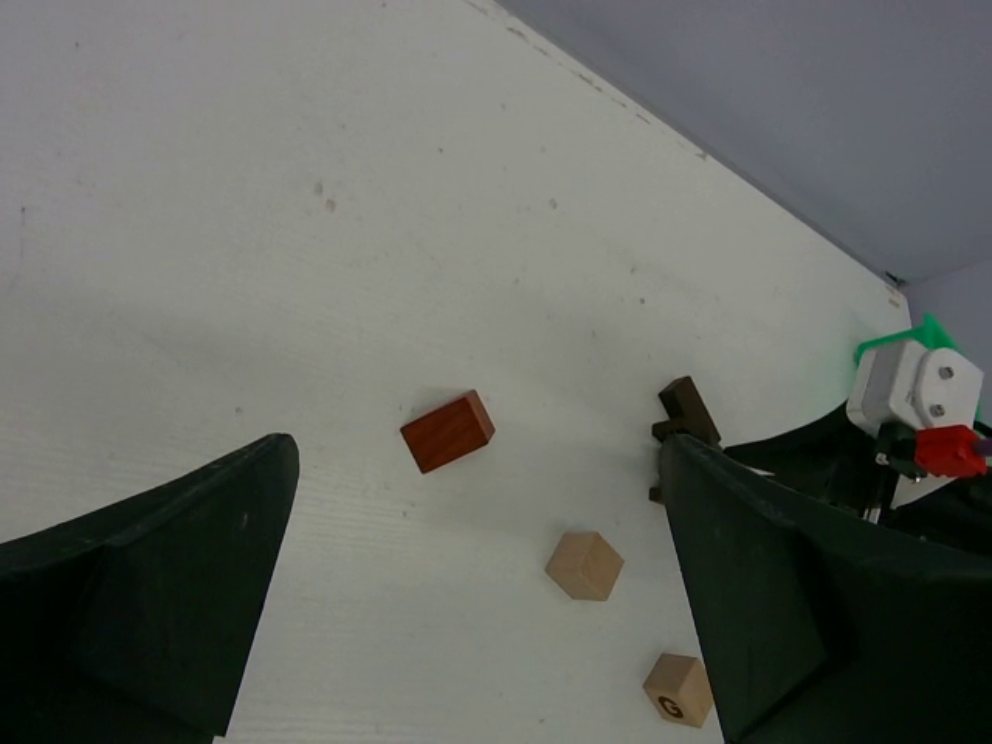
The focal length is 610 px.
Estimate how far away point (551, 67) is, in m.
0.51
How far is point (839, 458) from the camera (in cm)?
32.6
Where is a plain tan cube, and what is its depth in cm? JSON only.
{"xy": [583, 566], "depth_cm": 36.0}
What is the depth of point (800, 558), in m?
0.08
